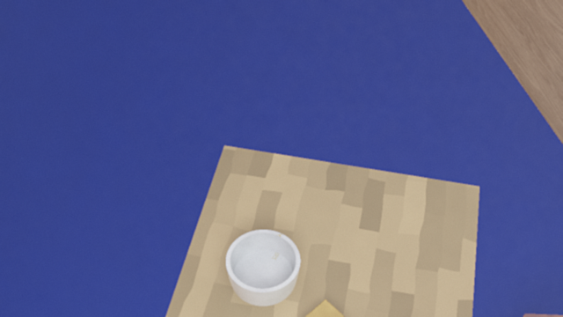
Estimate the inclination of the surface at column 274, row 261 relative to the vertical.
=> Approximately 90°.
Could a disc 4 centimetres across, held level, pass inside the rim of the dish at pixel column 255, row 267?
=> Yes.
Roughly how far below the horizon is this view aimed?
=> Approximately 49°.
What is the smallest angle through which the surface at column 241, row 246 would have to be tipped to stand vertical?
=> Approximately 6°.
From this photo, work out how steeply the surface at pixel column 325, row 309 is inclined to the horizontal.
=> Approximately 0°.
